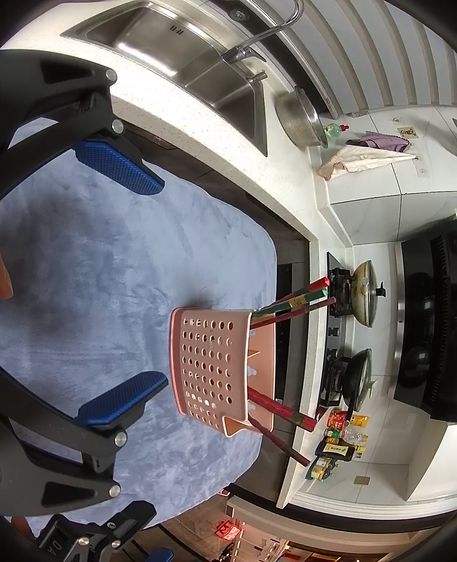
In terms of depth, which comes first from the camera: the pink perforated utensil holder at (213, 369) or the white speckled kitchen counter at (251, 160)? the pink perforated utensil holder
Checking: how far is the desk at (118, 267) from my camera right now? ~25.5 cm
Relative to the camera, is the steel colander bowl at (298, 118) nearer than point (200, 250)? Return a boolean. false
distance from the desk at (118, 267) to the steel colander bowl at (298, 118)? ~70.3 cm
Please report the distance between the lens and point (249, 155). ~42.2 cm
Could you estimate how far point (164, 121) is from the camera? ~25.6 cm
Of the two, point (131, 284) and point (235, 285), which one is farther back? point (235, 285)
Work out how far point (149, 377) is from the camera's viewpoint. ~10.2 cm
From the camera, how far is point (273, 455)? ~72.3 cm
